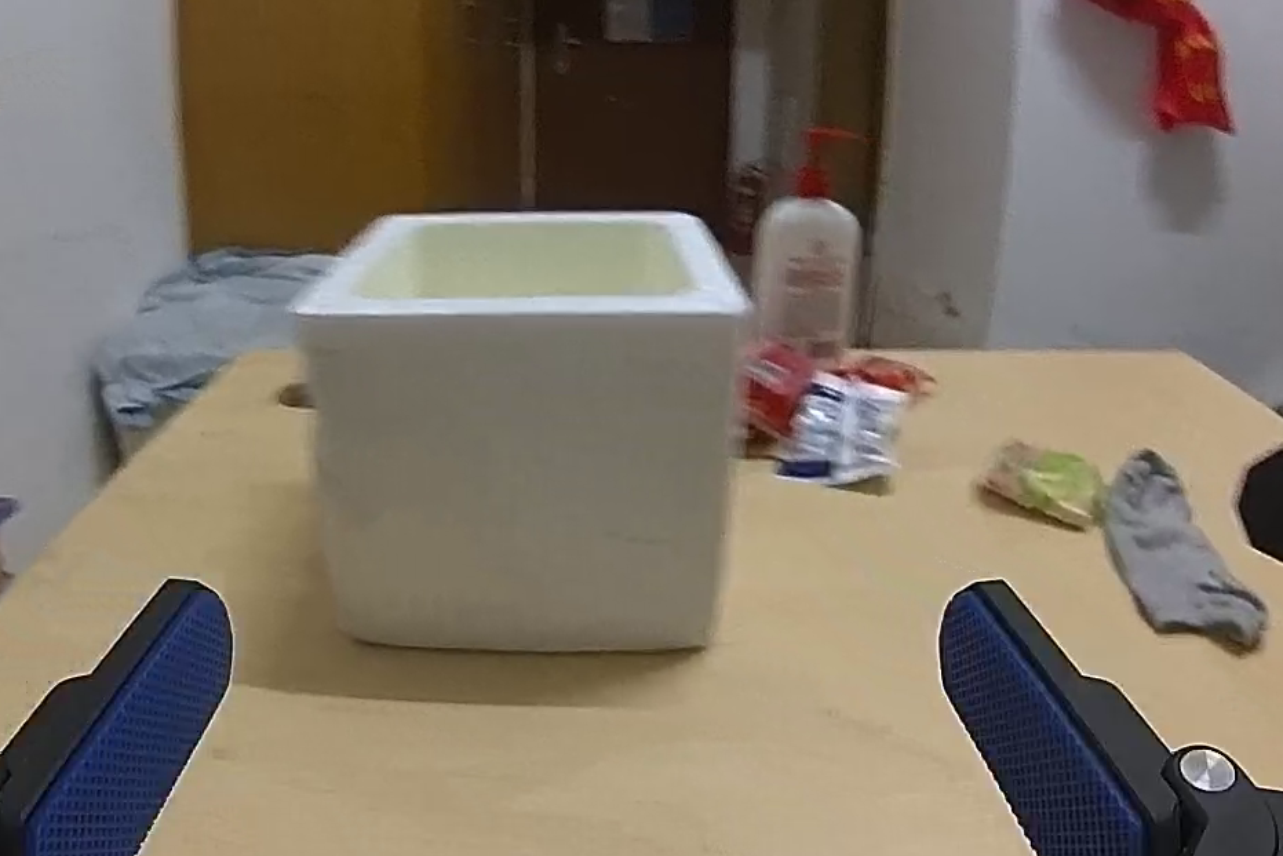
Sweeping a ruler's edge top-to-bottom across the picture, which object does it meet first, the grey sock located at (1174,552) or the lotion pump bottle located at (805,262)?
A) the lotion pump bottle
B) the grey sock
A)
Suppose the image is cut down the middle and the two halves trade places. Would the grey sock located at (1174,552) then sit in the right-hand half?
A) no
B) yes
A)
If a robot cleared objects in order of distance from the camera, farthest first, would the grey sock located at (1174,552) be cleared before the lotion pump bottle located at (805,262)?
A) yes
B) no
B)
To reach the lotion pump bottle located at (805,262) starting at the green snack packet located at (1042,484), which would be the wrong way to move in the image, left or right?
A) right
B) left
A)
